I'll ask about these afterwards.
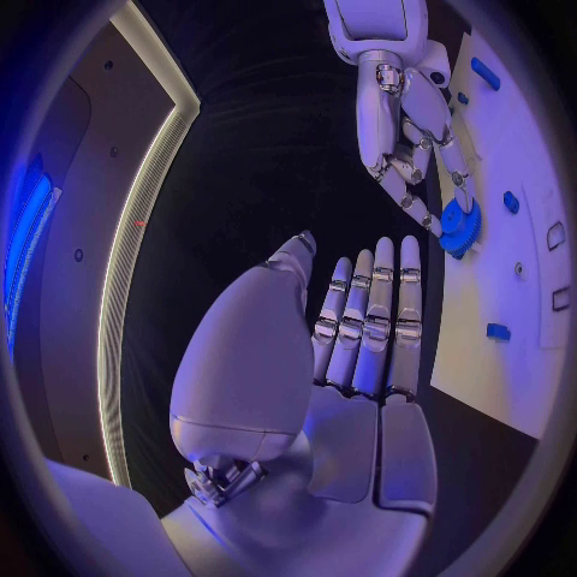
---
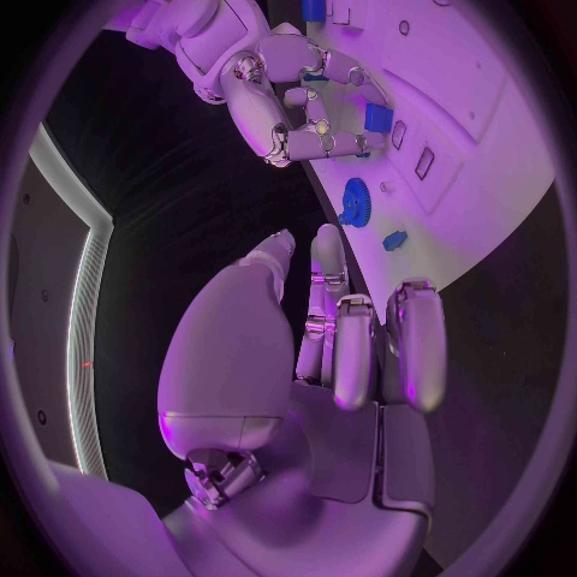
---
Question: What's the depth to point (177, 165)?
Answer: 39.0 inches

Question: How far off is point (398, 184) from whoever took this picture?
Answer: 5.5 inches

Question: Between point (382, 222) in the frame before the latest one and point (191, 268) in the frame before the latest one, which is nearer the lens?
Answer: point (382, 222) in the frame before the latest one

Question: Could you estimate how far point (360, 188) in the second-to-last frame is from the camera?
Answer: 25.7 inches

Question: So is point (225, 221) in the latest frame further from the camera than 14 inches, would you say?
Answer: yes

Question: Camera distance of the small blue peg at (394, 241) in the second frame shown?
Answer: 5.9 inches

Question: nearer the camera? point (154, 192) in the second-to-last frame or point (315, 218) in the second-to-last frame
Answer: point (315, 218) in the second-to-last frame

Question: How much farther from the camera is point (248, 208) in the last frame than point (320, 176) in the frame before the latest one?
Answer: 6.4 inches

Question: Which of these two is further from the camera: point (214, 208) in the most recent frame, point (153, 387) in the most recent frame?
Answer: point (214, 208) in the most recent frame

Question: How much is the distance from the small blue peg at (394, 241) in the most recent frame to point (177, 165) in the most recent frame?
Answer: 60.9 inches

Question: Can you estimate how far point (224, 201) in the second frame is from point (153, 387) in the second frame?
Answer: 36.3 inches

